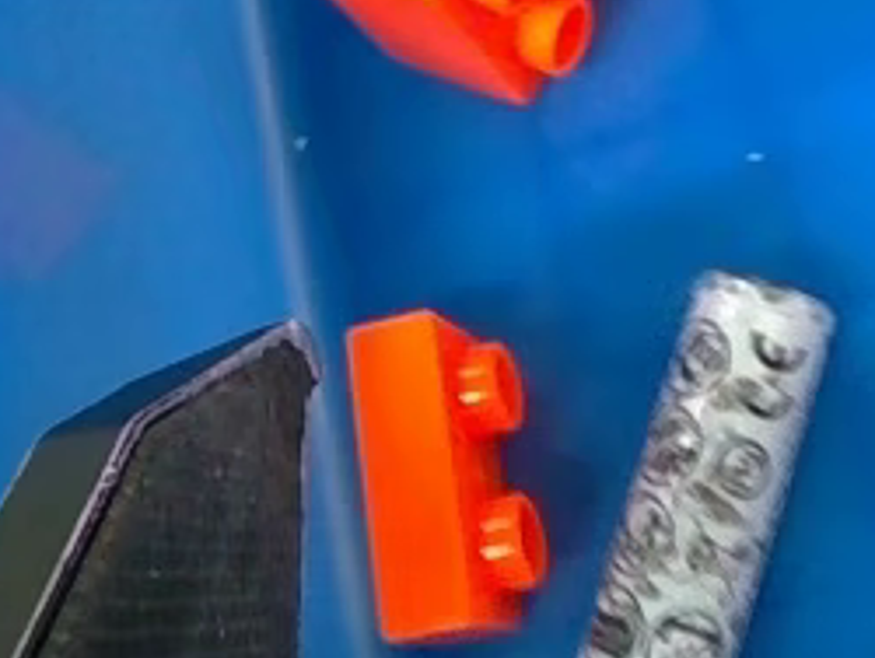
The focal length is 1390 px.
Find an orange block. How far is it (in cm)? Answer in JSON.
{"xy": [432, 474], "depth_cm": 14.0}
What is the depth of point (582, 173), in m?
0.16
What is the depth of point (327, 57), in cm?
17.0
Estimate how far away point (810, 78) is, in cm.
15.5
